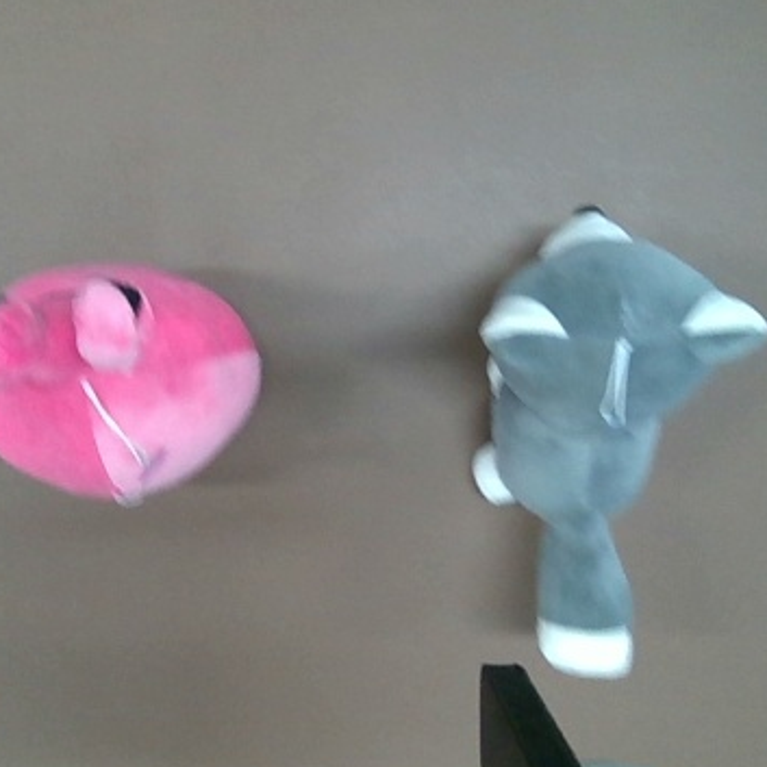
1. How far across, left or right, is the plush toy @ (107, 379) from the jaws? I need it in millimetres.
Probably 85 mm left.
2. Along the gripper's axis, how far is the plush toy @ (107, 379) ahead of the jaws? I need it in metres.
About 0.295 m.
